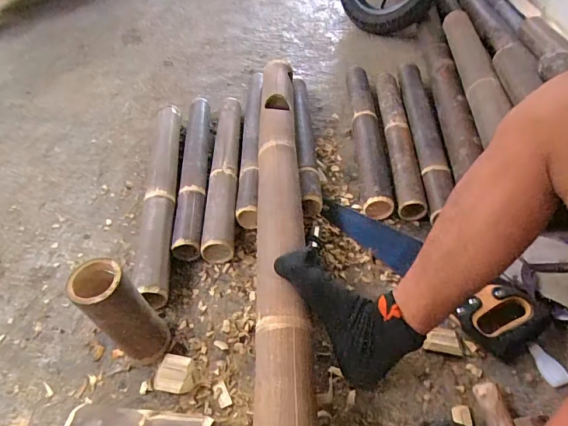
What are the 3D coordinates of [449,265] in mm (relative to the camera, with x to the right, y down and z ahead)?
(202, 64, 485)

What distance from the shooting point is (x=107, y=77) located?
4.291ft

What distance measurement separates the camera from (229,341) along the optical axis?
0.657 m

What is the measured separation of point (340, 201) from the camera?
2.848ft

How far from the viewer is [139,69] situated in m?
1.364

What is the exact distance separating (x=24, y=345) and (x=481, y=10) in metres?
1.299

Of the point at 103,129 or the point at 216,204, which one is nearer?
the point at 216,204

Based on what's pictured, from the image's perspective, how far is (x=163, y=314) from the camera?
692 mm

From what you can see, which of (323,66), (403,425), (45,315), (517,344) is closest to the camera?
(403,425)

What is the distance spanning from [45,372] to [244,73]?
988 mm

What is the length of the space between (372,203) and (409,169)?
0.115 metres

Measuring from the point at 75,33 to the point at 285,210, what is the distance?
1.274 meters

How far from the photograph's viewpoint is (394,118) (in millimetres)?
962

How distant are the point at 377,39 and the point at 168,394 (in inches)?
47.51

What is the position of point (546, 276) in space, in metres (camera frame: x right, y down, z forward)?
(0.410, 0.100, 0.622)

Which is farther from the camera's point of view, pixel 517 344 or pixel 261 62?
pixel 261 62

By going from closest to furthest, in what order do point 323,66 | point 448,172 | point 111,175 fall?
point 448,172
point 111,175
point 323,66

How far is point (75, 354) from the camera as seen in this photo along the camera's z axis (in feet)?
2.167

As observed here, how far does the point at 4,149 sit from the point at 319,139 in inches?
32.53

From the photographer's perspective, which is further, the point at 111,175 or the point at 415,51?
the point at 415,51

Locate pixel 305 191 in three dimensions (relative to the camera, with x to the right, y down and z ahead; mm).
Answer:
(43, -43, 798)

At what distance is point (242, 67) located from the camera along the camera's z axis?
51.37 inches

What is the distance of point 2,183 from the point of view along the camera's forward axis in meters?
0.971
